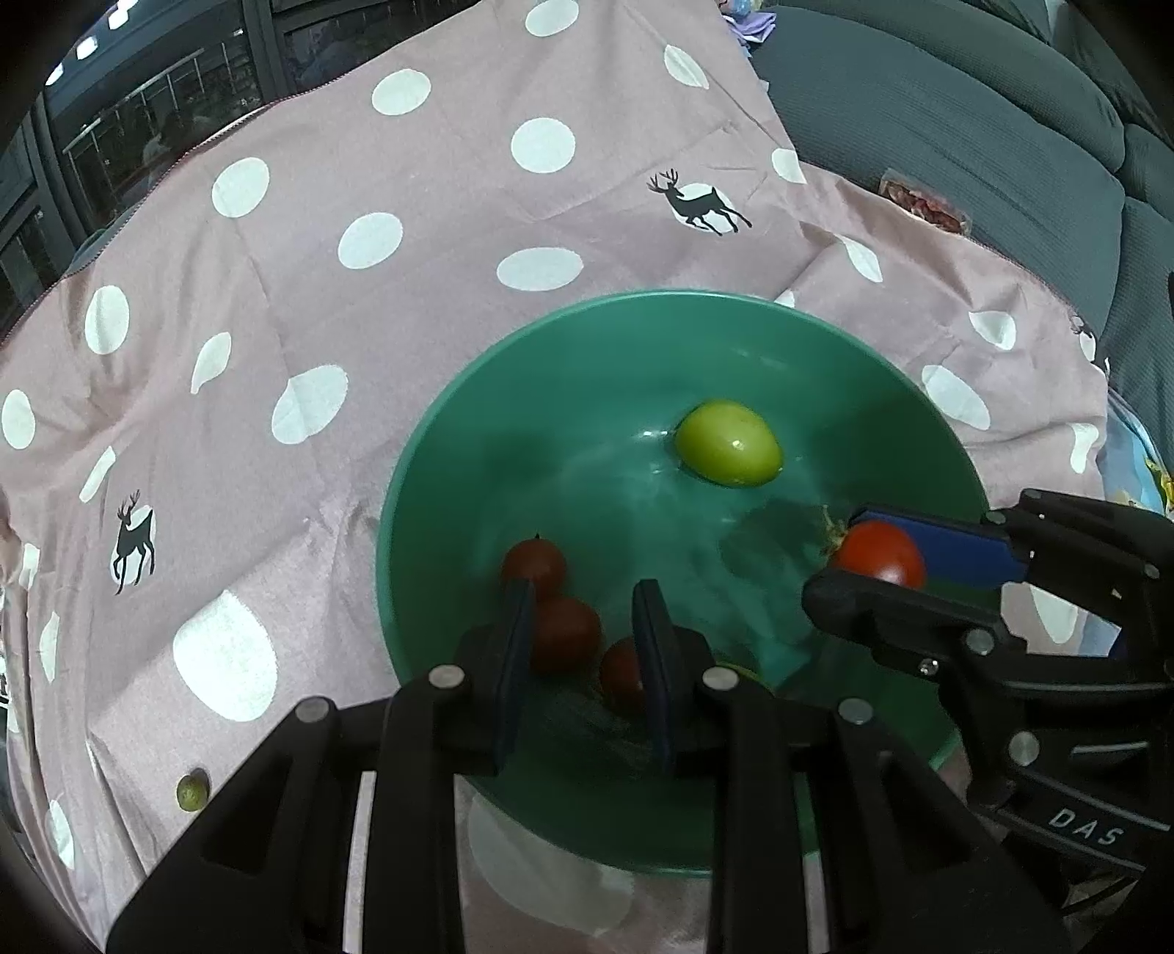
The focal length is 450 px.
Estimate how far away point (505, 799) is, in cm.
8.5
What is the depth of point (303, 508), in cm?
22.2
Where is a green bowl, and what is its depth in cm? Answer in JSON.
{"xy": [552, 435], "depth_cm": 20.2}
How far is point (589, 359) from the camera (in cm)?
19.1
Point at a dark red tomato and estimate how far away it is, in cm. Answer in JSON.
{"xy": [874, 548], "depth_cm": 9.9}
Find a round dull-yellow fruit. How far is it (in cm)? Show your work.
Location: (727, 445)
Endpoints: (707, 479), (755, 412)
Size in pixels = √((755 - 707)² + (479 - 412)²) = 82 px
True size ≈ 3.8 cm
Depth = focal length · true size / size in pixels = 450 · 3.8 / 82 = 20.9 cm
